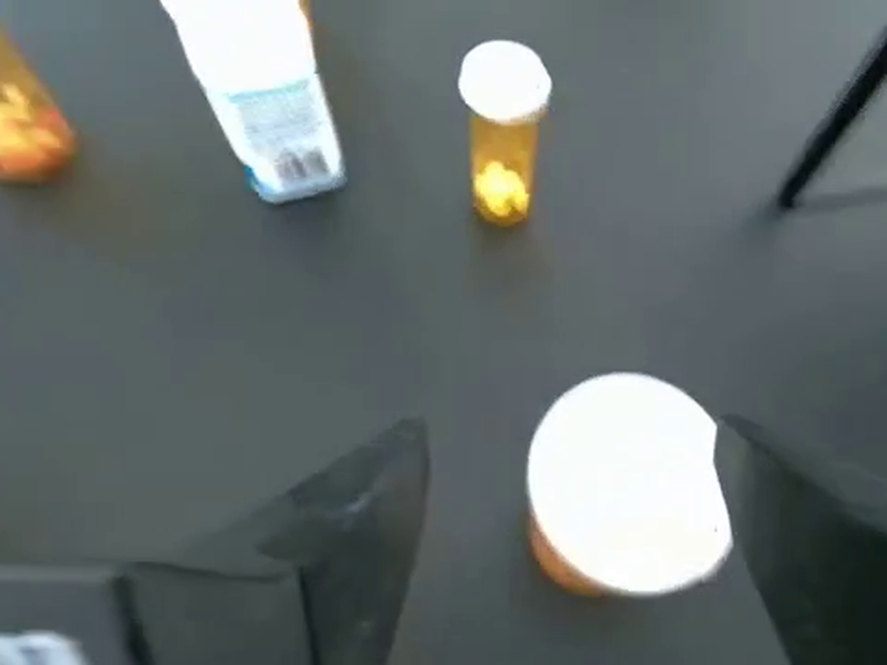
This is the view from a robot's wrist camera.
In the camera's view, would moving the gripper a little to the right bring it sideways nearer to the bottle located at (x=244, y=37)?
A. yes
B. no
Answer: B.
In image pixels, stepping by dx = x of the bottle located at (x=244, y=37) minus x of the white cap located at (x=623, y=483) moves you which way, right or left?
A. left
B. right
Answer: A.
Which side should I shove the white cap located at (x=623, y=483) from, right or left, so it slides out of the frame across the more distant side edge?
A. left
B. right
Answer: B.
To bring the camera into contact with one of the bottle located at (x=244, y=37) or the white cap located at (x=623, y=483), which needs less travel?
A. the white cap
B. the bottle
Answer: A.
